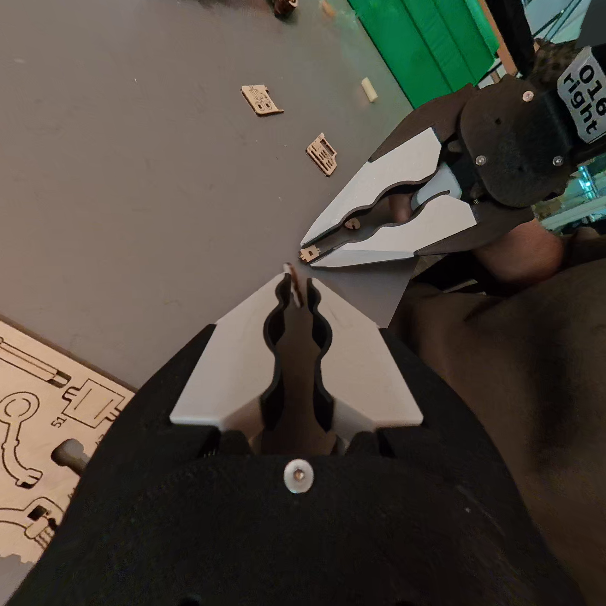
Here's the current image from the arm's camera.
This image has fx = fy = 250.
Seen from the camera, the spot at pixel (47, 95) lies at a depth of 114 millimetres.
Of the spot at pixel (603, 348) and the spot at pixel (555, 146), the camera is closer to the spot at pixel (555, 146).
The spot at pixel (47, 95) and the spot at pixel (498, 72) are 1832 millimetres apart.
From where the picture was taken, the spot at pixel (297, 252) is about 178 millimetres away.
The distance between the lens and the spot at pixel (326, 182) is 221 millimetres.
The spot at pixel (498, 72) and the spot at pixel (190, 222) differ in depth, and the closer of them is the spot at pixel (190, 222).
